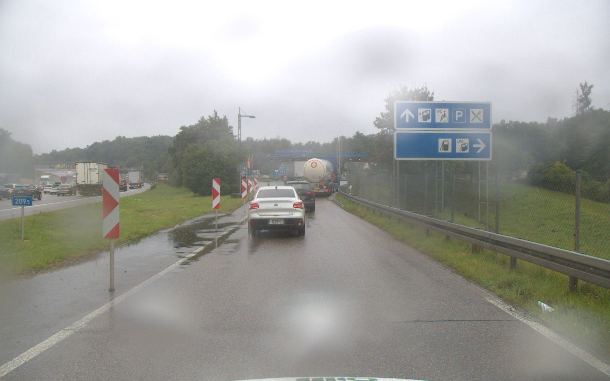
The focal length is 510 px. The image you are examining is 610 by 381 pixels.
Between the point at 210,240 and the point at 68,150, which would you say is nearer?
the point at 68,150

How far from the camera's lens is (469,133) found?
23.5m

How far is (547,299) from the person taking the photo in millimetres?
6983

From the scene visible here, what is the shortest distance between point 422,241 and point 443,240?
0.78 metres

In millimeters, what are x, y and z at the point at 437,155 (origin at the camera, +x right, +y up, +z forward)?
(5850, 1402, 23504)

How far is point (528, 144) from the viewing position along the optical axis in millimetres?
22979

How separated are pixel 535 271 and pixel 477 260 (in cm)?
155

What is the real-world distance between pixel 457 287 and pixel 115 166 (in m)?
5.47

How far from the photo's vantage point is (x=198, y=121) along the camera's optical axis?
3132 inches

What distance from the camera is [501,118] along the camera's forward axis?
2333 cm

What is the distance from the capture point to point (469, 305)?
21.7ft

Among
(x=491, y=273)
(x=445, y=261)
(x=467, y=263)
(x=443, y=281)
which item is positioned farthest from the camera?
(x=445, y=261)

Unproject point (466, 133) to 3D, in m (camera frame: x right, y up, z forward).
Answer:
(7.18, 2.37, 23.57)

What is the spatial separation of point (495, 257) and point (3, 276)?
9121mm

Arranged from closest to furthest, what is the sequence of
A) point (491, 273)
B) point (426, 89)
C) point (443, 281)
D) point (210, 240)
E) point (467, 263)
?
point (443, 281), point (491, 273), point (467, 263), point (210, 240), point (426, 89)

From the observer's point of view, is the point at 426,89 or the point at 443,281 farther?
the point at 426,89

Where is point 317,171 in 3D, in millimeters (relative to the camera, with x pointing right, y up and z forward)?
(646, 1337, 45320)

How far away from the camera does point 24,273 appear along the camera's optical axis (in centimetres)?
905

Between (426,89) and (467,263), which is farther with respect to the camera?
(426,89)

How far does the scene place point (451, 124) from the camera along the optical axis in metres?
23.5

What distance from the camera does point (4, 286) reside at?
8.14 m

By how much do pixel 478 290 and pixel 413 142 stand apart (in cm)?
1640

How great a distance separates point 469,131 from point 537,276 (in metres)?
15.9
